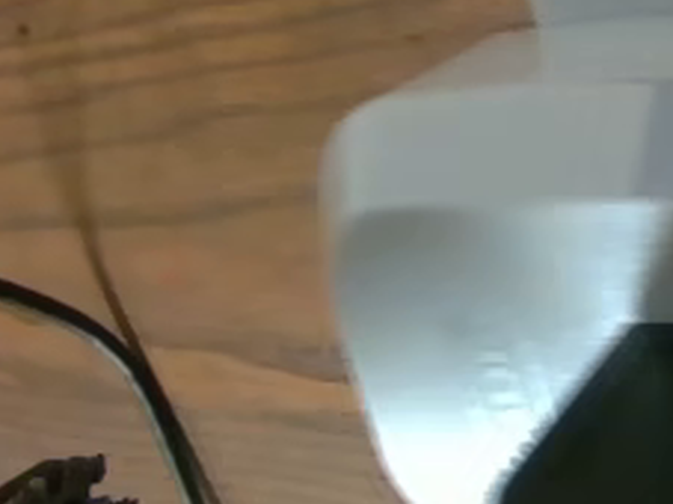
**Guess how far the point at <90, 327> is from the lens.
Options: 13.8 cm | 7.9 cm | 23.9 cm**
23.9 cm

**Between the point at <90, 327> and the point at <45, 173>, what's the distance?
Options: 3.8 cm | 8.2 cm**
3.8 cm

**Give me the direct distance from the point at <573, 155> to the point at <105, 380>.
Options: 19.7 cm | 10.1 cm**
19.7 cm

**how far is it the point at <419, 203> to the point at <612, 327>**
1.9 cm

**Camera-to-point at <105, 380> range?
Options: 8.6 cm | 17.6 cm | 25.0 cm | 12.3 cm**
25.0 cm

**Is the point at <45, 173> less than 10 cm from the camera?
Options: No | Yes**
No

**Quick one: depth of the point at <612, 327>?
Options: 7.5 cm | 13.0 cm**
7.5 cm

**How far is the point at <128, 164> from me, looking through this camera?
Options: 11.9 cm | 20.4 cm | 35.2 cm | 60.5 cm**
20.4 cm

